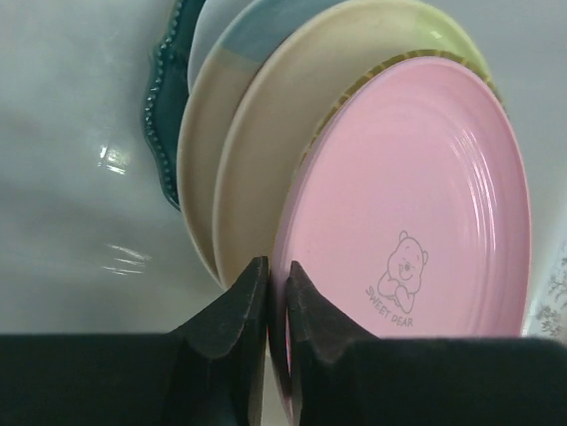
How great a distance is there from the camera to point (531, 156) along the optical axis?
0.269 metres

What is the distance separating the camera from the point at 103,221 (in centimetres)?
23.1

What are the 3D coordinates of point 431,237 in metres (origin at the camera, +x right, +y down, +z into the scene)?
(0.078, 0.013, 0.207)

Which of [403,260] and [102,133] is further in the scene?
[102,133]

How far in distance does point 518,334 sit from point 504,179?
95mm

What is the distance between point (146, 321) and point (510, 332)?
230mm

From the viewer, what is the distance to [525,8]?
0.253m

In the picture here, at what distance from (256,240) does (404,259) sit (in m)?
0.076

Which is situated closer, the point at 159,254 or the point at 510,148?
the point at 510,148

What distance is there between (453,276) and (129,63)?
221 millimetres

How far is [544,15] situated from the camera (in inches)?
9.87

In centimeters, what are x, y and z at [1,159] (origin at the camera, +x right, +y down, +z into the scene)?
(-14.7, -2.8, 20.1)

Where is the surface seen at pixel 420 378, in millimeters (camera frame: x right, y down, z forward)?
(11, 14, 32)

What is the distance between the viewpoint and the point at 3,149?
201 mm

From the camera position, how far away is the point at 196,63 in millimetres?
193

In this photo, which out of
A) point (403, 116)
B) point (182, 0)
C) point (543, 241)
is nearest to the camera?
point (403, 116)

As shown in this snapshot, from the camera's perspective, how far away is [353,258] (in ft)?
0.565

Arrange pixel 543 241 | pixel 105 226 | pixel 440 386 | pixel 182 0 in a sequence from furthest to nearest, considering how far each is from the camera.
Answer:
pixel 543 241 → pixel 105 226 → pixel 182 0 → pixel 440 386

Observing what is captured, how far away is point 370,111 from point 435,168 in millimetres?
57

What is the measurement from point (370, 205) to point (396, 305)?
0.056 meters

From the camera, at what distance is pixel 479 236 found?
9.06 inches

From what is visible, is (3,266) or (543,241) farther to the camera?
(543,241)

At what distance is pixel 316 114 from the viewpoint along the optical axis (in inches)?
7.16
